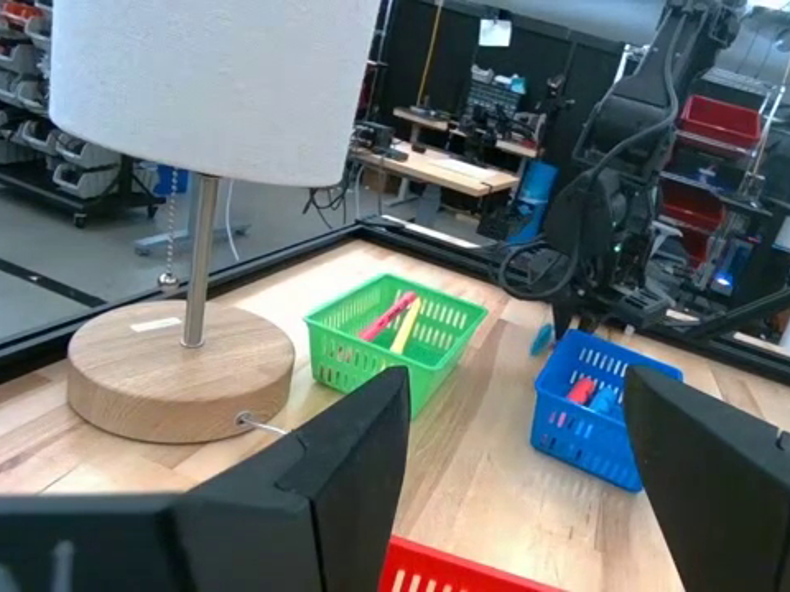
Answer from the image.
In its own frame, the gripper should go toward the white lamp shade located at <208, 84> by 6 in left and 3 in up.
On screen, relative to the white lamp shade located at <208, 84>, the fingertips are lower.
